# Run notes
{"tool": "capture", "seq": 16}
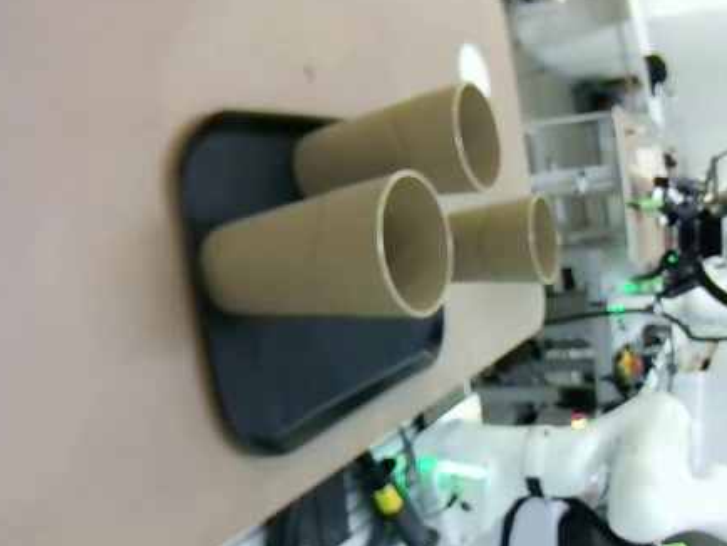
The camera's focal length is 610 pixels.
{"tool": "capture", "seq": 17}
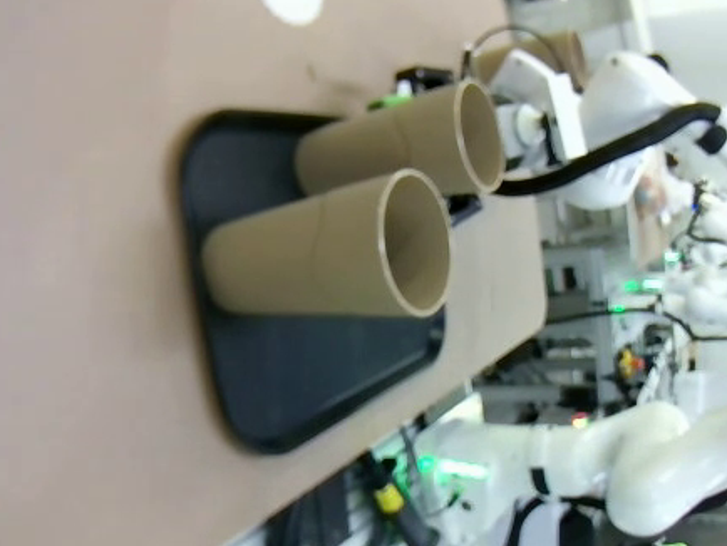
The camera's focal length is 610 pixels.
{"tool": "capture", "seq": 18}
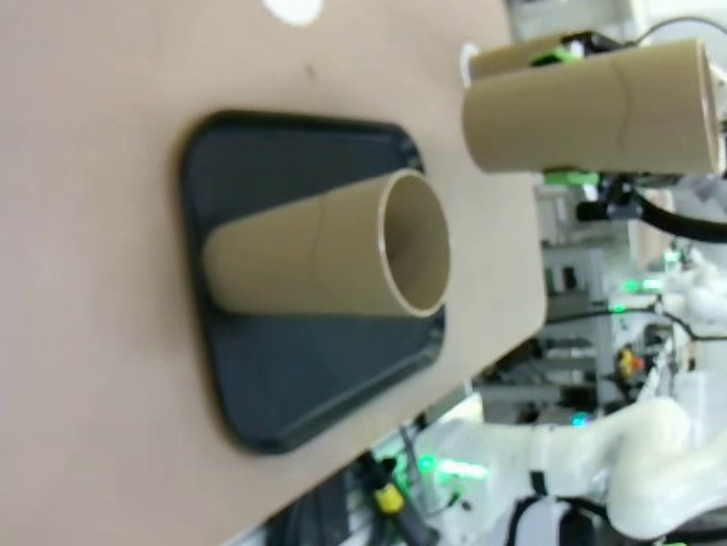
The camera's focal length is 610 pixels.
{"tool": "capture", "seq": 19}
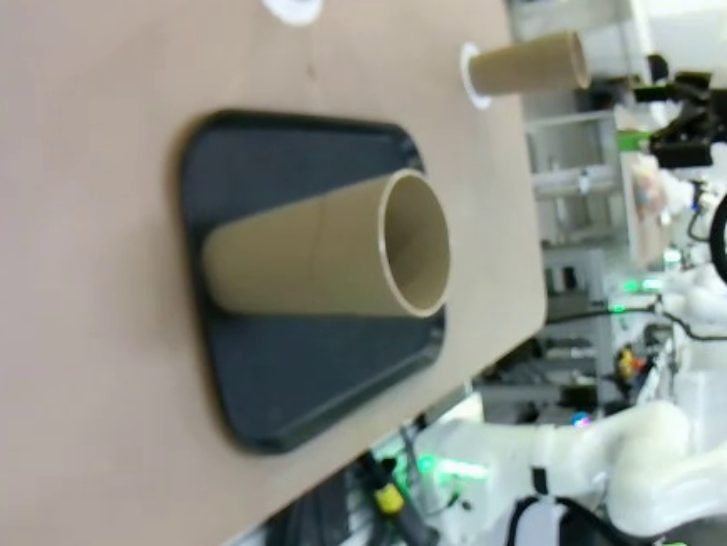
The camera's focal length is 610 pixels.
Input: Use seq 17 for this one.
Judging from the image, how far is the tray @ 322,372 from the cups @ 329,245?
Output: 20.6 centimetres.
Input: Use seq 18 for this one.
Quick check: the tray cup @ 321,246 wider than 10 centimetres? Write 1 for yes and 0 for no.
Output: 0
